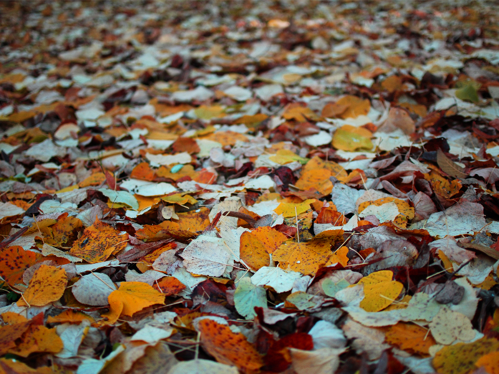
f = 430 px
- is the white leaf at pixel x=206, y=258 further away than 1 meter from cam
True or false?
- False.
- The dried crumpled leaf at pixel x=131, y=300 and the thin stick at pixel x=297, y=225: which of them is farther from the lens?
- The thin stick.
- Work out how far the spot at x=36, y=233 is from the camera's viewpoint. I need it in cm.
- Around 52.7 centimeters.
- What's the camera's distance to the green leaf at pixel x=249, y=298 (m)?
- Around 0.432 meters.
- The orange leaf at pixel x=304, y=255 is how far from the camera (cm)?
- Around 47.4 centimeters.
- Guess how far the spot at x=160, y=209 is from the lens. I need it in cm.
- Around 56.7 centimeters.
